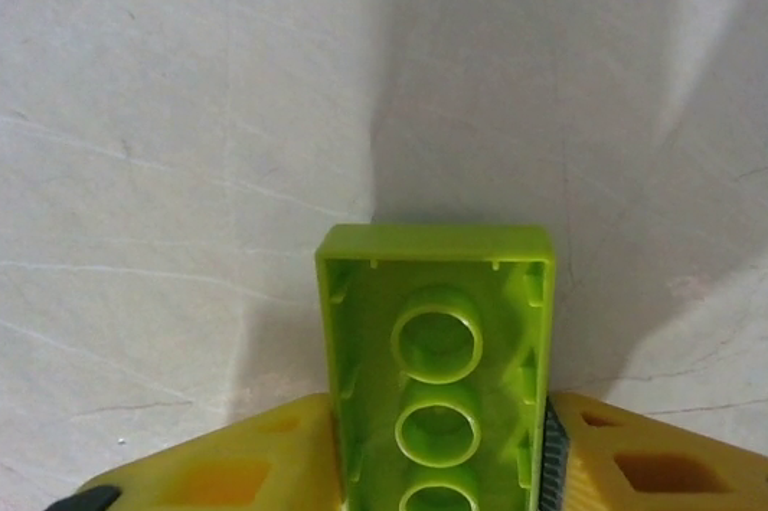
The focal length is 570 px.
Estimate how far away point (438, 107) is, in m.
0.081
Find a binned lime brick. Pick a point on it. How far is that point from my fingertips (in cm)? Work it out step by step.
Where the fingertips would meet: at (441, 425), depth ≈ 9.3 cm
Binned lime brick: at (437, 310), depth ≈ 7.6 cm
Forward = object depth − fingertip depth = 7.6 − 9.3 = -1.7 cm
Right of the fingertips ≈ -0.1 cm
Down from the fingertips ≈ -2.2 cm
Distance = √(forward² + right² + down²) = √((-1.7)² + (-0.1)² + (-2.2)²) = 2.8 cm
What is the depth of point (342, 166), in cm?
8.5
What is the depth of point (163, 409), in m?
0.104
